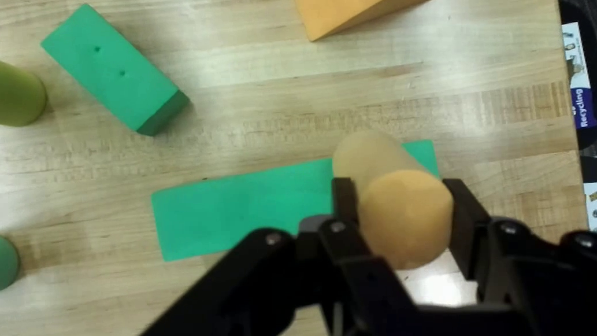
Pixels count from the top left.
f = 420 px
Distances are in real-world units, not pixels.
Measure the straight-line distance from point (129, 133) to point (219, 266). roughly 8.5in
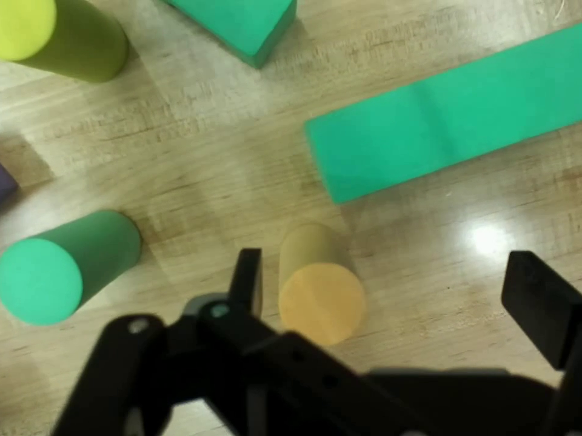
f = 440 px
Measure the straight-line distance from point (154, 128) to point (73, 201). roughly 2.5in
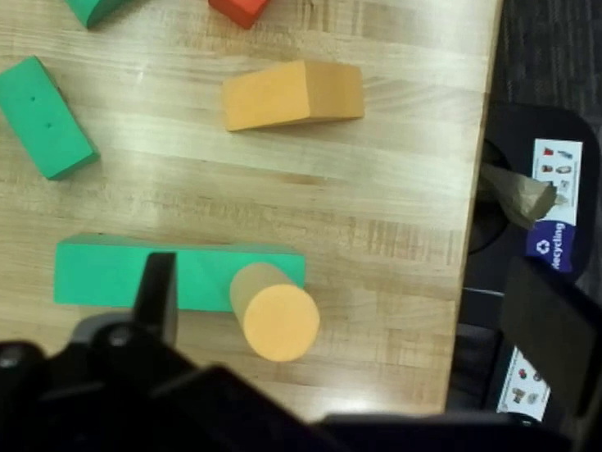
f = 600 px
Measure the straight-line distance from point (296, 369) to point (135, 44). roughly 10.4in
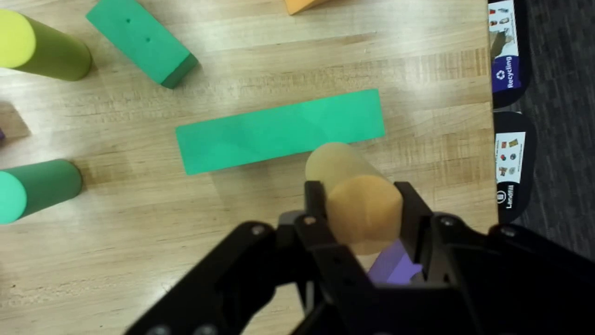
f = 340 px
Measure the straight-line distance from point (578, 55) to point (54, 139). roughly 71.1in
